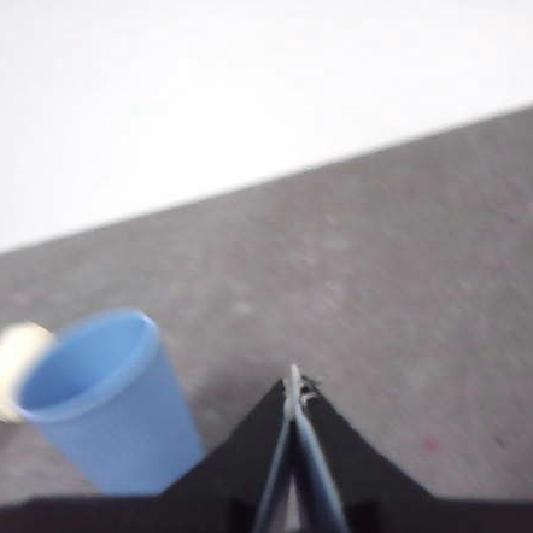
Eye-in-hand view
Along the gripper's pointing direction, the blue cup lies ahead of the fingertips by 0.113 meters.
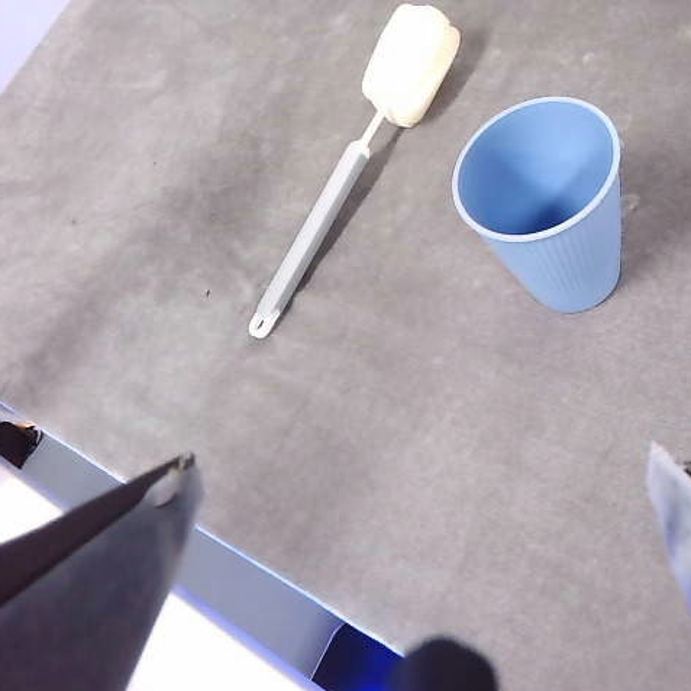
Along the gripper's pointing direction, the blue cup lies ahead of the fingertips by 0.264 meters.
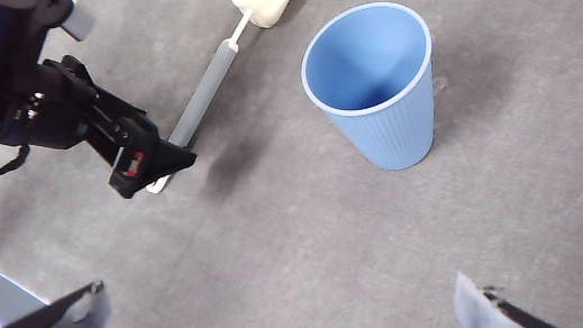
Along the gripper's pointing direction, the blue cup lies ahead of the fingertips by 0.264 meters.
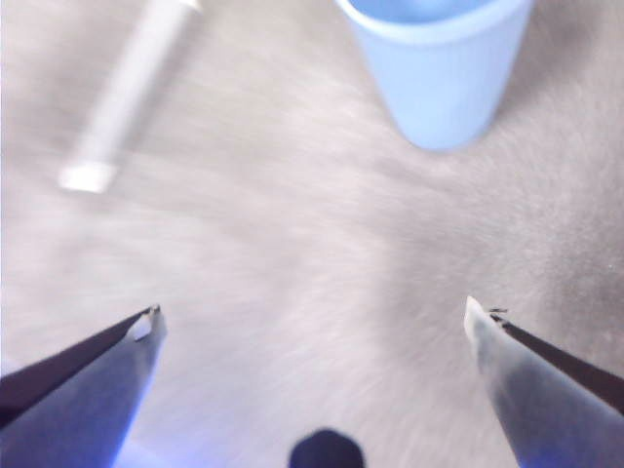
Along the gripper's pointing direction, the blue cup lies ahead of the fingertips by 0.064 meters.
